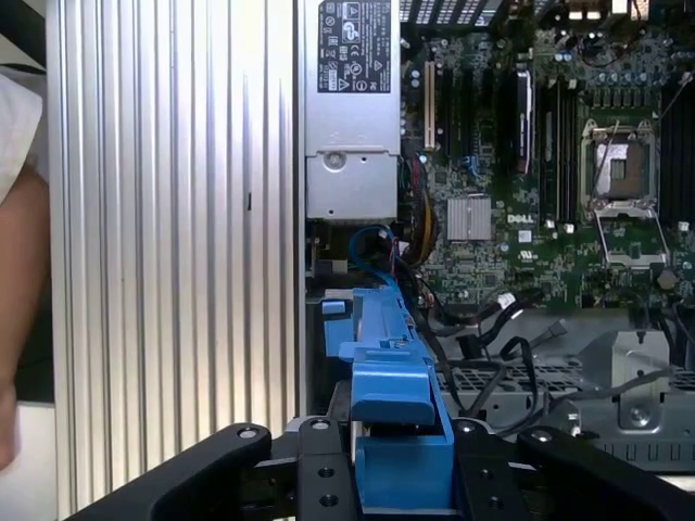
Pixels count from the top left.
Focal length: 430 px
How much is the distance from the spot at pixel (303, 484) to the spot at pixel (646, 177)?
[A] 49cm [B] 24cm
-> A
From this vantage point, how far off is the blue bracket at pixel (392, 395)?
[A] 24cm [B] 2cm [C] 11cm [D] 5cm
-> C
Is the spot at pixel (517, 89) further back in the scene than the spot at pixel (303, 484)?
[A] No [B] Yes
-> B
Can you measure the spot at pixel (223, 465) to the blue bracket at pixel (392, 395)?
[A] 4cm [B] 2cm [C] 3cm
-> A
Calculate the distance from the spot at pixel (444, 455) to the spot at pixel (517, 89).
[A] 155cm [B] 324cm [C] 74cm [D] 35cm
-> D
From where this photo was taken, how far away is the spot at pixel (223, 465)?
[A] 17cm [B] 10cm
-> B
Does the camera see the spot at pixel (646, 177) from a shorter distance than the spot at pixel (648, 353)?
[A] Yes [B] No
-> B
